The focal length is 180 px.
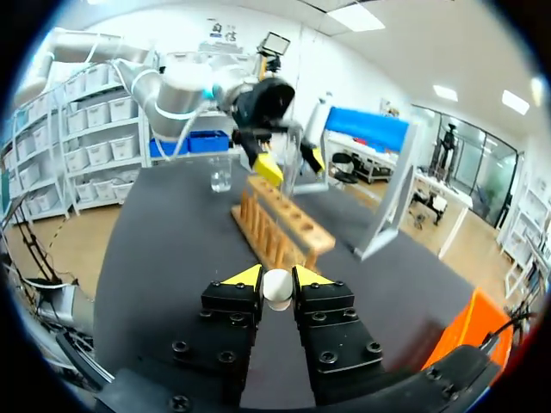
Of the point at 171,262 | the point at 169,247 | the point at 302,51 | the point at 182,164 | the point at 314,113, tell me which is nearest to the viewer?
the point at 171,262

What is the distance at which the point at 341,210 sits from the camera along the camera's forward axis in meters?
0.49

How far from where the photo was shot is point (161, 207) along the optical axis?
0.39 m

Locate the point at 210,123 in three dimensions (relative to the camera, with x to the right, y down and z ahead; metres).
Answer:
(-0.892, -1.007, 2.086)

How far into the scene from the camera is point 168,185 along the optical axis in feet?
1.64

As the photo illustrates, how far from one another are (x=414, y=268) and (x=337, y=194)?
0.35 m

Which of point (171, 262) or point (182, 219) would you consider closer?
point (171, 262)

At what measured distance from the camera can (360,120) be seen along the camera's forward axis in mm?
340

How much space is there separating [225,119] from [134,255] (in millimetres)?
2281

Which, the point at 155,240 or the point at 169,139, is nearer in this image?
the point at 155,240

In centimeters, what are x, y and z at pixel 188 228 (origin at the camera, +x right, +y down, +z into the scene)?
(-18.7, 5.7, 34.1)

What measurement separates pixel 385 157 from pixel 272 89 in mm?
1950

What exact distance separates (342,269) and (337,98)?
3354 millimetres

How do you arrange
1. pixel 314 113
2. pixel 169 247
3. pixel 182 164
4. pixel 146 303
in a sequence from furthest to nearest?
1. pixel 182 164
2. pixel 314 113
3. pixel 169 247
4. pixel 146 303

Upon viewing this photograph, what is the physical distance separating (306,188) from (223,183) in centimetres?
25.3

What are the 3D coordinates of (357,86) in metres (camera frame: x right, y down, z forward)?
(1.589, -2.324, 2.897)

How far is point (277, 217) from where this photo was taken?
419 millimetres

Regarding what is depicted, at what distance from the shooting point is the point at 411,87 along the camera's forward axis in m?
3.24

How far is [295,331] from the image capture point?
0.19m

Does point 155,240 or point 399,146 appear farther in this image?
point 155,240

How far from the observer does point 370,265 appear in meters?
0.30

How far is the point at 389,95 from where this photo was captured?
3421 mm

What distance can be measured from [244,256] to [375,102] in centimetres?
447.8
